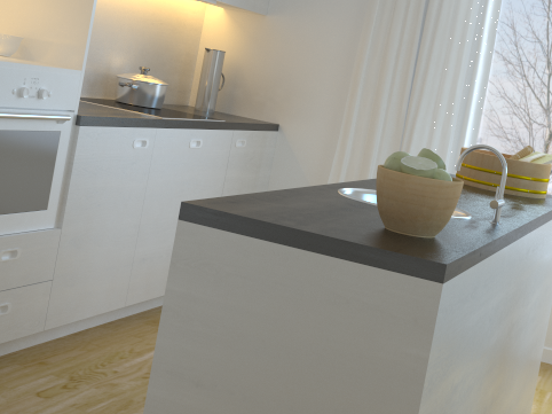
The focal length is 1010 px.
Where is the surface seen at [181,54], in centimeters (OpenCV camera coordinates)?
(-54, -87, 582)

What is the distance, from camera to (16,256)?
12.5ft

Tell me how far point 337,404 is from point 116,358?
88.7 inches

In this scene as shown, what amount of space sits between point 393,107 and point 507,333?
255cm

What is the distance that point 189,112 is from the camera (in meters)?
5.37

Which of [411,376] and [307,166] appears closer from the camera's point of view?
[411,376]

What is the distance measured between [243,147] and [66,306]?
5.14 feet

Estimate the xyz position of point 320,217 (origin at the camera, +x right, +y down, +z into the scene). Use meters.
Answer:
(0.10, 0.02, 2.36)

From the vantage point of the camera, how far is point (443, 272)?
79.6 inches

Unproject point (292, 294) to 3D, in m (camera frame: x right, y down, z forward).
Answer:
(0.04, 0.18, 2.15)

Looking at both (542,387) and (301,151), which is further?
(301,151)

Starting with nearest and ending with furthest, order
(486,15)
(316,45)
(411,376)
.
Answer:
(411,376) → (486,15) → (316,45)

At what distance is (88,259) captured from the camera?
428 cm

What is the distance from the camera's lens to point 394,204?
2.30 metres

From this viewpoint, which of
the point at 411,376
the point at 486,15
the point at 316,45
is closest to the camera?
the point at 411,376

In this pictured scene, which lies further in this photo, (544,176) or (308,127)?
(308,127)

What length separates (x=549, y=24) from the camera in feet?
17.4

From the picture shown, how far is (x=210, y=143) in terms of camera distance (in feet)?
16.6

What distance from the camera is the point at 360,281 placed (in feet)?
6.85

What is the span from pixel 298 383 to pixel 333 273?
24 centimetres

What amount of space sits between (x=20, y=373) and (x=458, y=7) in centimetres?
290

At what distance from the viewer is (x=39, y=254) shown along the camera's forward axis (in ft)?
13.0

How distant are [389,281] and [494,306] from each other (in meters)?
0.77
